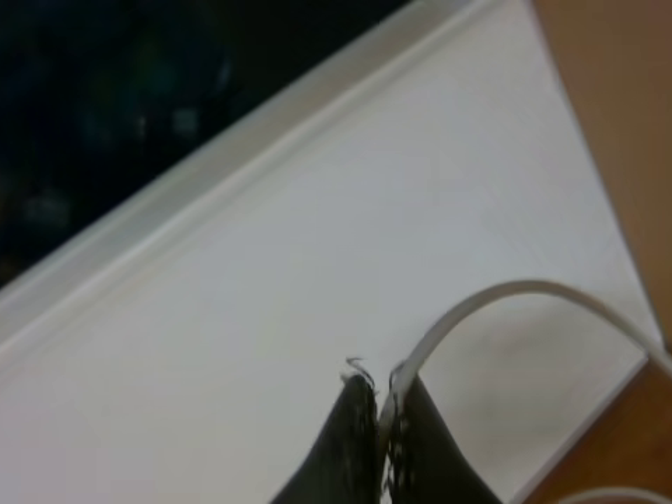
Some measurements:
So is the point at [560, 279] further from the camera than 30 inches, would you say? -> no
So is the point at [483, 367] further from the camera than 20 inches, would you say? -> no
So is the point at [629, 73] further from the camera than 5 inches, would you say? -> yes
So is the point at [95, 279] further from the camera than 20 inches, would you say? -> no
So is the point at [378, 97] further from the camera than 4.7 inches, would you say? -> yes
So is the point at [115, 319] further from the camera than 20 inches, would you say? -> no
